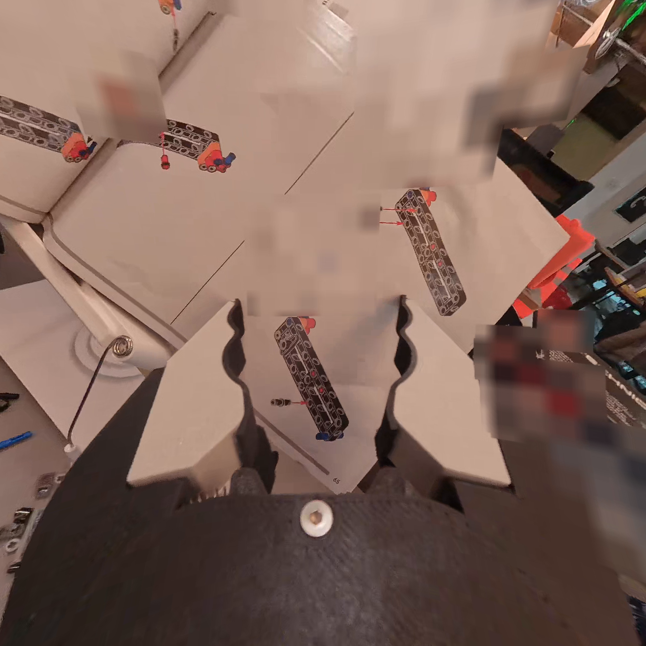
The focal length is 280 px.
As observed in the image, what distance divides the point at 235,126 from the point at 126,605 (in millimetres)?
180

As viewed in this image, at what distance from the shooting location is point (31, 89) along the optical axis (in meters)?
0.132

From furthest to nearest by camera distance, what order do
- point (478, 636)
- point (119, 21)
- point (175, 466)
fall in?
point (119, 21)
point (175, 466)
point (478, 636)

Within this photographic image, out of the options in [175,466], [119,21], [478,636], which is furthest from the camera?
[119,21]

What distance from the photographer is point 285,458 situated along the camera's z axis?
316mm

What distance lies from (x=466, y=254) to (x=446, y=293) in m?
0.022

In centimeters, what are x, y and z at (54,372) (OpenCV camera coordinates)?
(-25.6, 4.7, 26.2)

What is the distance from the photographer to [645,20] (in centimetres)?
393.2

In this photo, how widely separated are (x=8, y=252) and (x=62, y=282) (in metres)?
0.284

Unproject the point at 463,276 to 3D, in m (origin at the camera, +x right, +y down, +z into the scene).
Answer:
(0.071, -0.023, 0.140)

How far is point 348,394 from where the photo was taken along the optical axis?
0.144 metres

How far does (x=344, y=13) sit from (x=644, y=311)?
4002mm

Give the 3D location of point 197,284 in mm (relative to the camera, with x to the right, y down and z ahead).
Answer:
(-65, -20, 143)

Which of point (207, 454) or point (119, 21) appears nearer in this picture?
point (207, 454)

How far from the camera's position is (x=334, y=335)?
0.144 m

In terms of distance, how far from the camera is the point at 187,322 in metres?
0.143

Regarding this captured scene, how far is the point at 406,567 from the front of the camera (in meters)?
0.043

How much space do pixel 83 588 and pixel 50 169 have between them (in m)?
0.187

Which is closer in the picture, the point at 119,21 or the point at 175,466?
the point at 175,466

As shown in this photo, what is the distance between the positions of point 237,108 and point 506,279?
164 millimetres

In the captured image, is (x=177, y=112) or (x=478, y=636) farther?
(x=177, y=112)

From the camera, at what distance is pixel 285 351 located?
144 mm

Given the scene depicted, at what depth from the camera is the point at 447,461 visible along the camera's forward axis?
0.205ft
